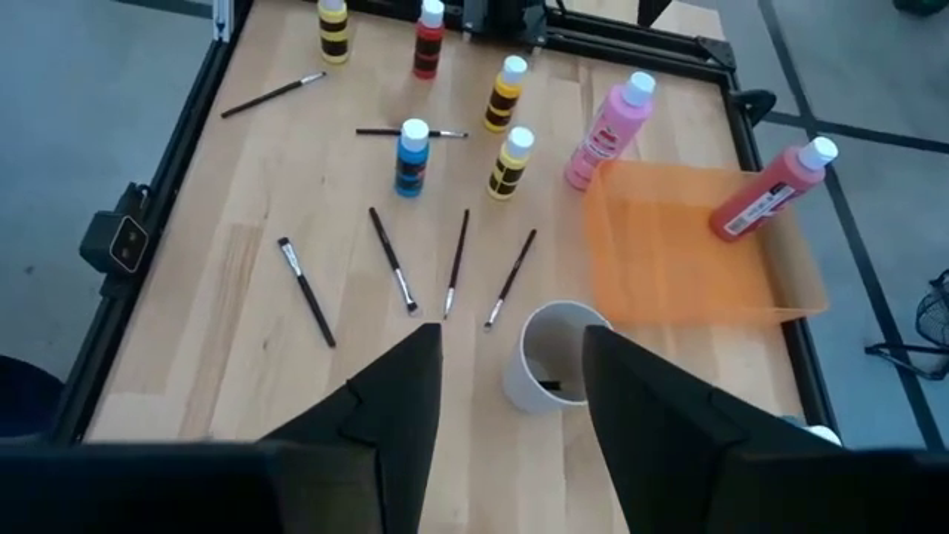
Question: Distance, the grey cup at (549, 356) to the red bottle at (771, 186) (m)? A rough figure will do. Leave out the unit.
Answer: 0.32

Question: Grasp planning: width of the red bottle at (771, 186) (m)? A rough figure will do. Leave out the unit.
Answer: 0.05

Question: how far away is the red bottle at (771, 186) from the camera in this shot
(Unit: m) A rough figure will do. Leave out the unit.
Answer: 0.54

